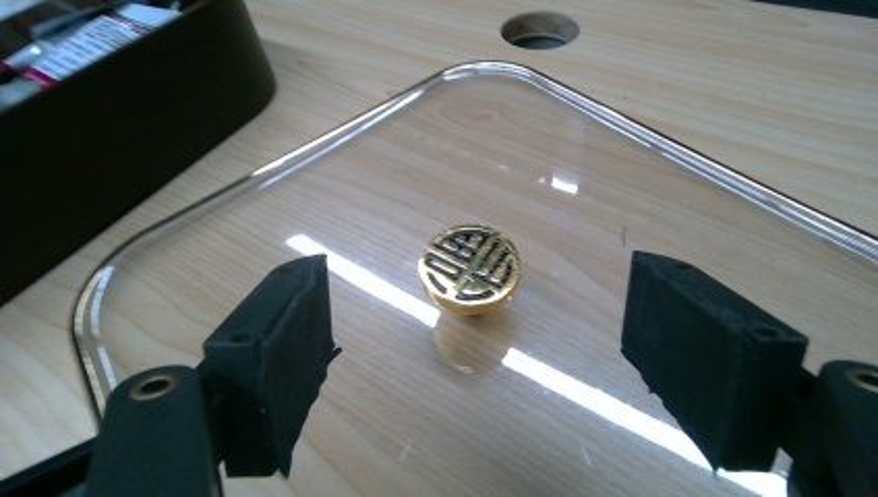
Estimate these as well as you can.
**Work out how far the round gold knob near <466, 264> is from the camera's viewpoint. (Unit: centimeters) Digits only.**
15.1

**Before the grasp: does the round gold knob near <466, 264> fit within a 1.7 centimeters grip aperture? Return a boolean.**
False

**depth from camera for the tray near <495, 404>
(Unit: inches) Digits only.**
5.8

